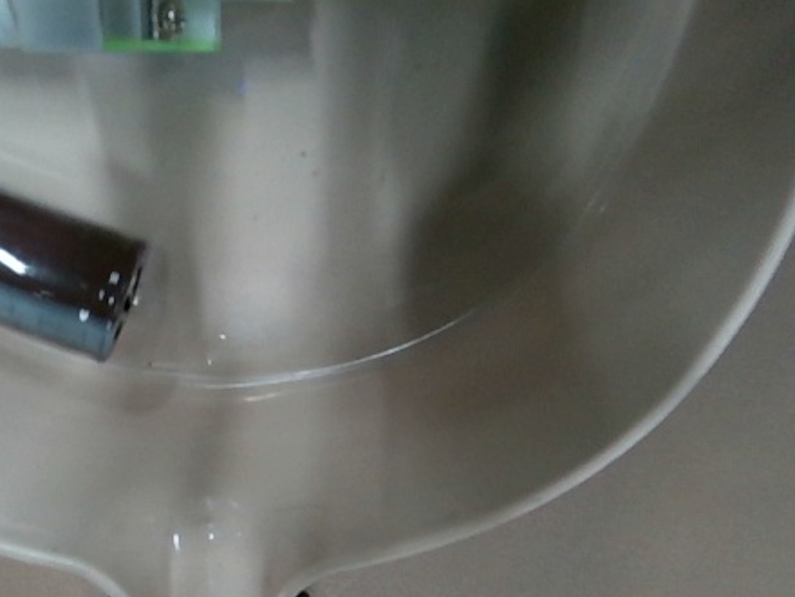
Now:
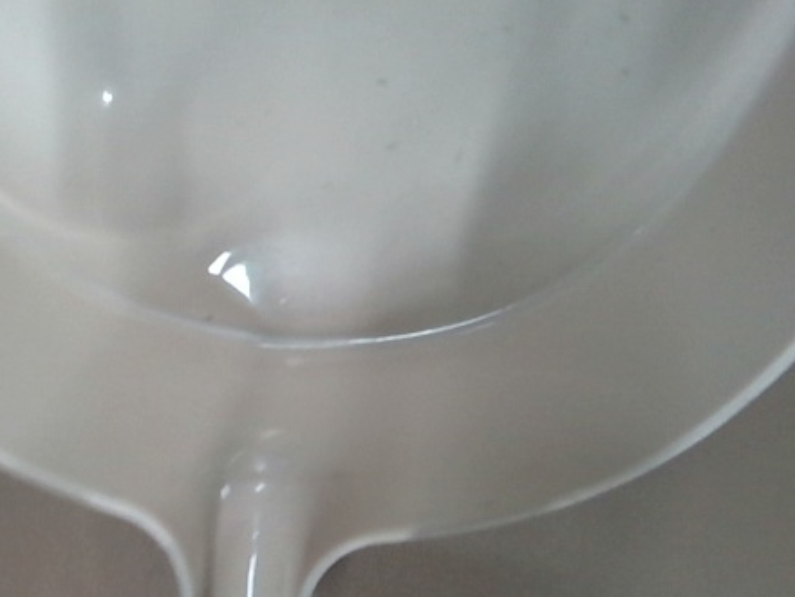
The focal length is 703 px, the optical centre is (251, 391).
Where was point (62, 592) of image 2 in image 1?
out of view
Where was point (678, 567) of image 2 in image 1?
out of view
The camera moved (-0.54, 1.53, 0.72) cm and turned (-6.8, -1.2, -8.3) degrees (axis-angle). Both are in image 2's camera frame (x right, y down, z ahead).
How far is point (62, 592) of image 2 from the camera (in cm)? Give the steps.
Same point in image 1: out of view, so can't triangulate
Estimated depth ≈ 26.0 cm
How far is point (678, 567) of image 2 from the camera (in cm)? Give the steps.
Same point in image 1: out of view, so can't triangulate
Estimated depth ≈ 22.3 cm
